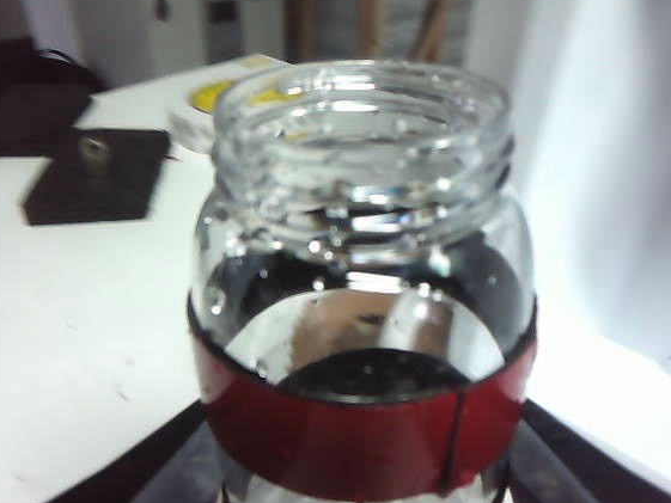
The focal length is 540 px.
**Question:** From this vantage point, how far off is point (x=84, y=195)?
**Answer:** Roughly 32 centimeters.

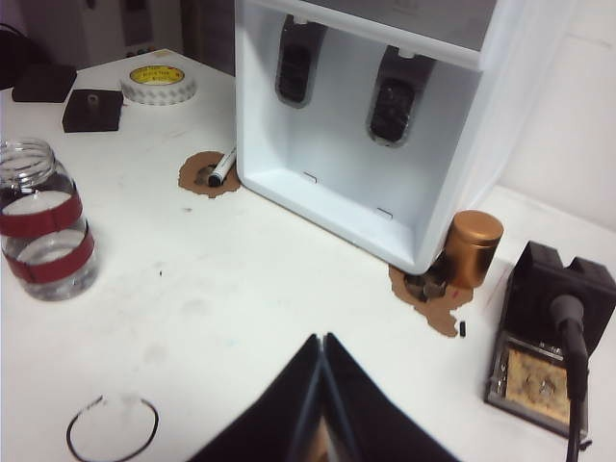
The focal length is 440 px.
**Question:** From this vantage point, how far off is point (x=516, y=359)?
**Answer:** Roughly 37 centimeters.

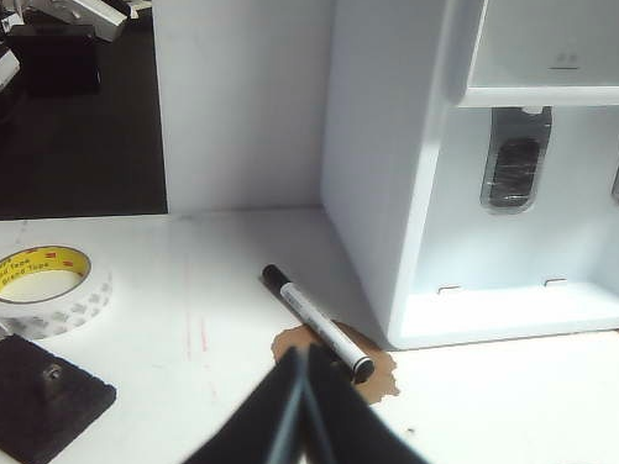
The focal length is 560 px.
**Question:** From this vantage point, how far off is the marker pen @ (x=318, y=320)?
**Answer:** Roughly 46 centimeters.

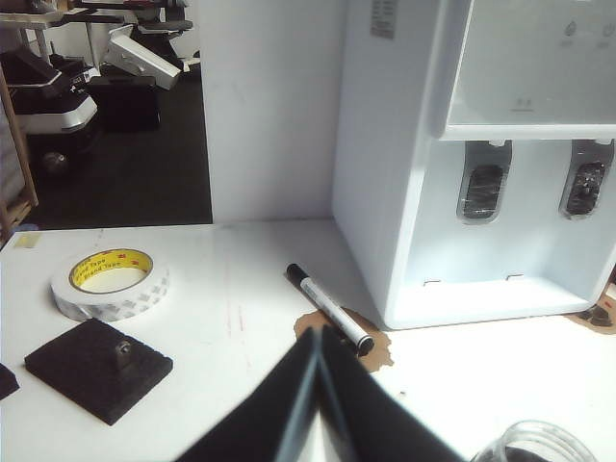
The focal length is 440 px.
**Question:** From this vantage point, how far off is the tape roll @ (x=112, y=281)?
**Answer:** Roughly 50 centimeters.

